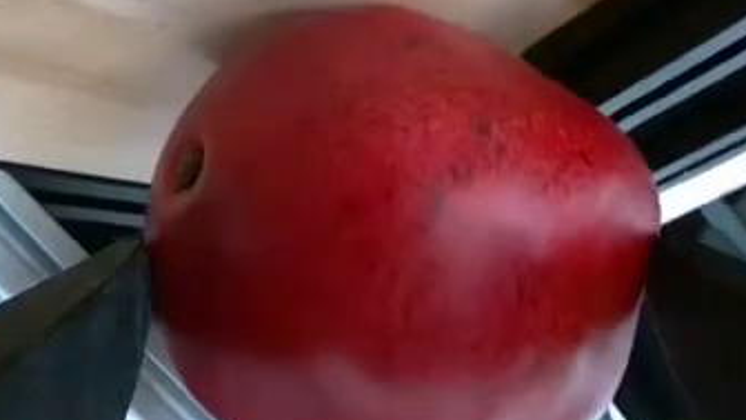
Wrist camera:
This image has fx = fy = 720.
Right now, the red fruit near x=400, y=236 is 17 mm from the gripper tips.
